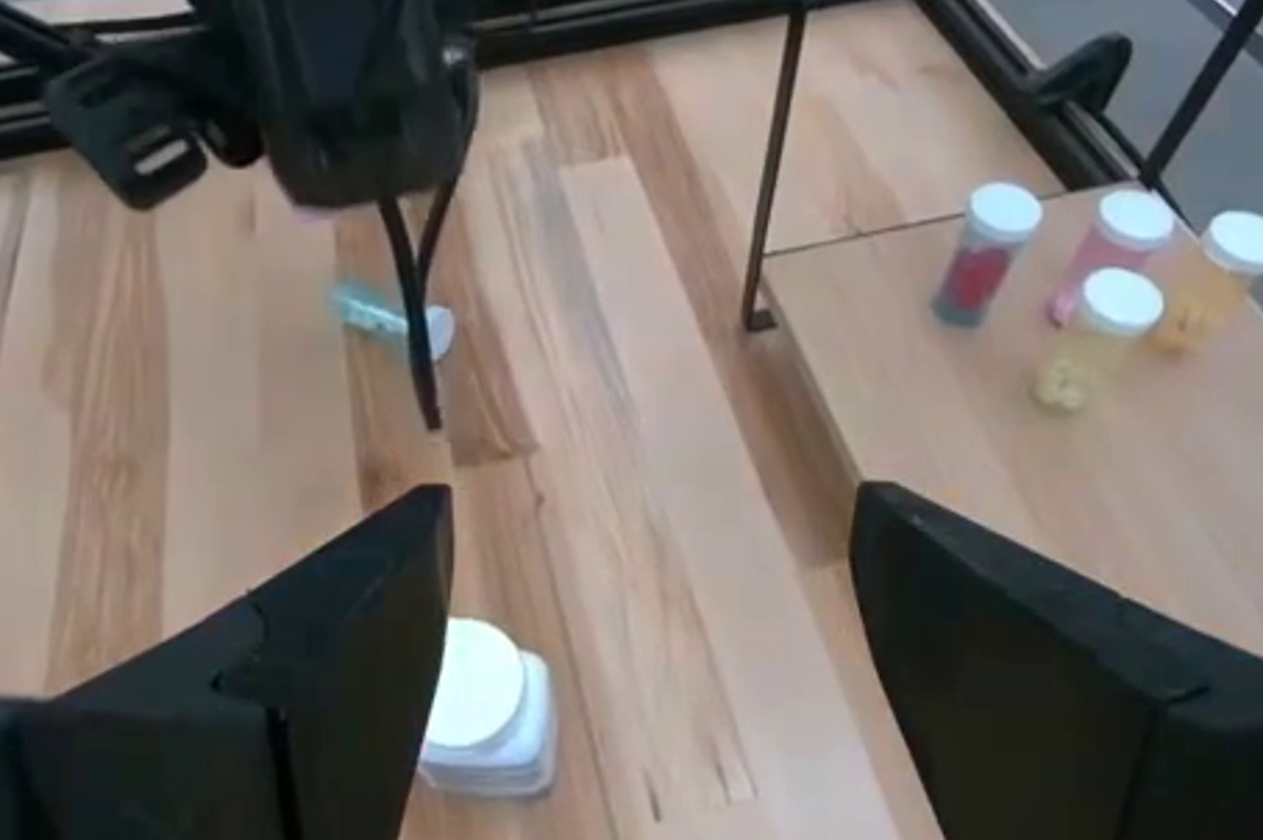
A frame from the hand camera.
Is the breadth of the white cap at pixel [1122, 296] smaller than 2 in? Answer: Yes.
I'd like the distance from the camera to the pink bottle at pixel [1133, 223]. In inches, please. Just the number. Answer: 13.3
